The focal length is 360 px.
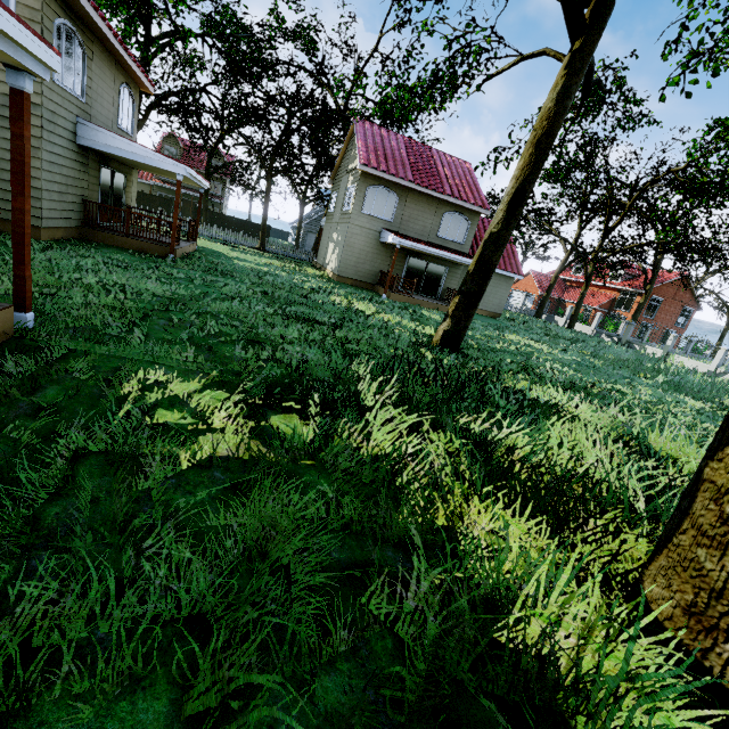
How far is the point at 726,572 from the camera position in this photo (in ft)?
6.88

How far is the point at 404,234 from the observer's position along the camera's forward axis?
2188 centimetres

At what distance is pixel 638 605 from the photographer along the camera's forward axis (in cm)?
260

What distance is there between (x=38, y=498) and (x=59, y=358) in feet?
8.22

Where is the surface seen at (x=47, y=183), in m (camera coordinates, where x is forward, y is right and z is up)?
(10.07, -8.76, 4.99)

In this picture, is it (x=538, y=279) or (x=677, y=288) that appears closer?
(x=677, y=288)

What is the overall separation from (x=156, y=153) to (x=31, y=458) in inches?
498

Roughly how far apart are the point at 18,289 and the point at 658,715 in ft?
23.0

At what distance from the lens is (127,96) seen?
1466cm

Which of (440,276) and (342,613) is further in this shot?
(440,276)

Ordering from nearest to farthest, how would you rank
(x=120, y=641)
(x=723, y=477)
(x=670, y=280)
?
1. (x=120, y=641)
2. (x=723, y=477)
3. (x=670, y=280)

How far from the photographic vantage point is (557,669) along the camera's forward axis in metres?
2.18

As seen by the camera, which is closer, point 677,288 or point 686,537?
point 686,537

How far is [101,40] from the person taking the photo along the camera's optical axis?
11523 mm

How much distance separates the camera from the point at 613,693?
6.45 feet

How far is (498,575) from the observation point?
251 centimetres

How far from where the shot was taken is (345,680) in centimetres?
183

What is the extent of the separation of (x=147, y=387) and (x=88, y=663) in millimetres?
2962

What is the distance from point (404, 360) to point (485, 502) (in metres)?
4.40

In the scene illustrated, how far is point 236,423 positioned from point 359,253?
19271 mm

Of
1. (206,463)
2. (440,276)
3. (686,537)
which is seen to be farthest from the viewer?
(440,276)

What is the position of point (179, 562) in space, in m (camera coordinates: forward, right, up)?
(2.18, -1.11, -1.18)

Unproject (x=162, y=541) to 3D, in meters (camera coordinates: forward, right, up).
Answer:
(2.08, -1.15, -1.01)
